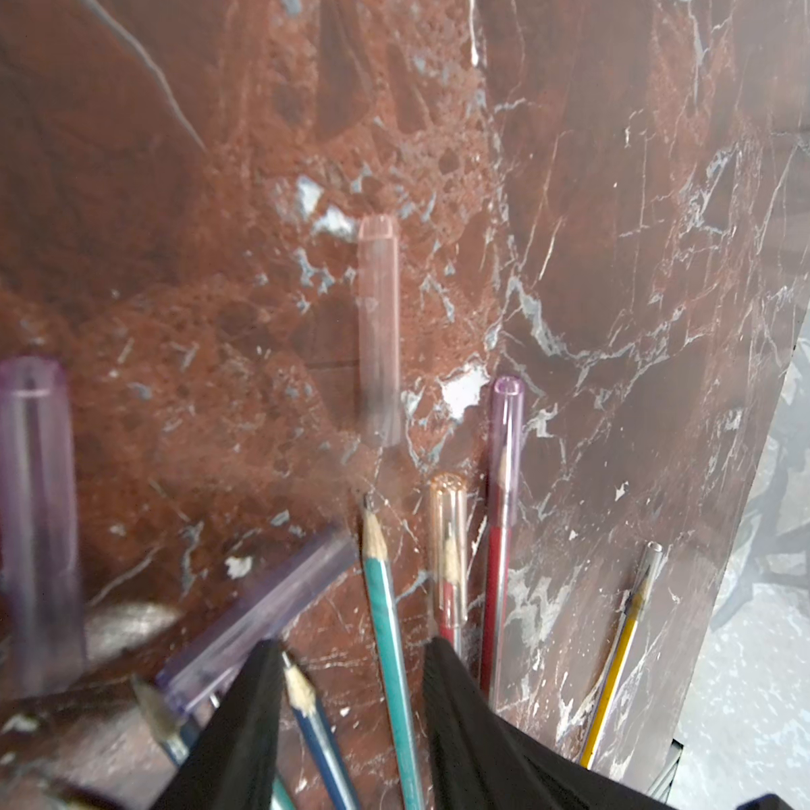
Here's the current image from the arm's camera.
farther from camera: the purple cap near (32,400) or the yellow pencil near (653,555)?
the yellow pencil
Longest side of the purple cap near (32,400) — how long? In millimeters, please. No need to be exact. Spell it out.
fifty-four millimetres
